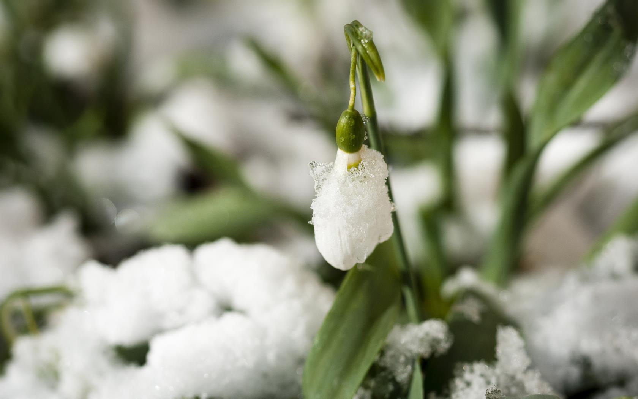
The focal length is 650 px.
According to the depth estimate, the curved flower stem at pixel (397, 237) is 11 cm from the camera.
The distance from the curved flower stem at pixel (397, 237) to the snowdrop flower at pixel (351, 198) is 2 cm.
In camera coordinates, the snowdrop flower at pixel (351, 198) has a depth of 10 cm.
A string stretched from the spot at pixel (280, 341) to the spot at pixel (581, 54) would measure 8 cm.
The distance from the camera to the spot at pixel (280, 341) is 12 cm.
